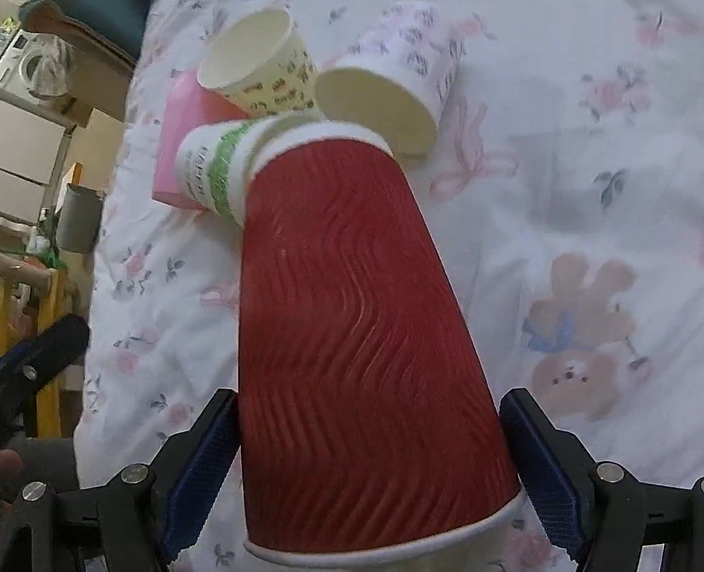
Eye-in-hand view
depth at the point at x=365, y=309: 9.0 cm.
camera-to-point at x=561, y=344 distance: 14.8 cm.
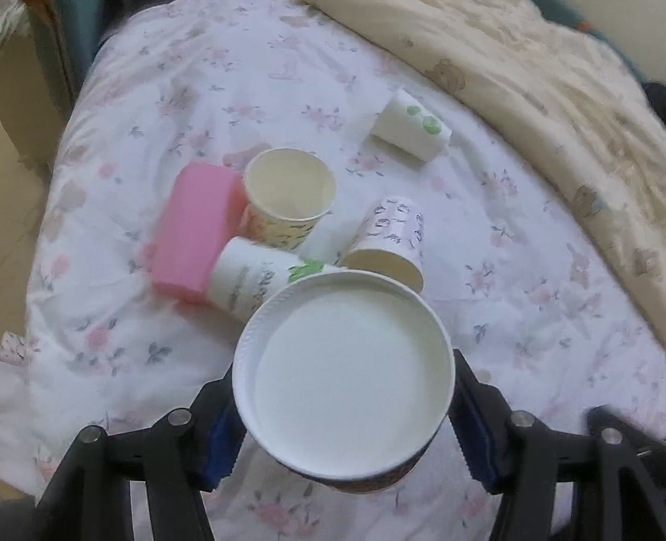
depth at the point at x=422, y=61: 43.6 cm.
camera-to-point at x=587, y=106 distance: 47.1 cm.
